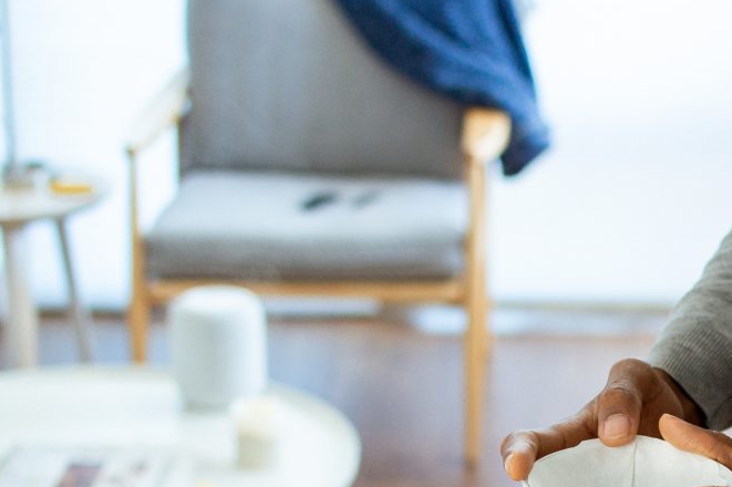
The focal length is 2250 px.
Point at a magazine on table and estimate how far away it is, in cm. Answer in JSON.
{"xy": [70, 486], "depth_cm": 255.5}
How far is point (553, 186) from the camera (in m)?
4.713
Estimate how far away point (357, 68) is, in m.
4.093
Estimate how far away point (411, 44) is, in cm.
401.1
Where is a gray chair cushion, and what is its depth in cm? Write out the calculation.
Location: (313, 234)
Endpoints: (146, 234), (466, 228)
Span in pixels = sqrt((466 - 146)^2 + (234 - 228)^2) = 320 px
True span: about 52.1 cm
Depth = focal length * true span / span in pixels = 2250 * 52.1 / 320 = 366.3 cm
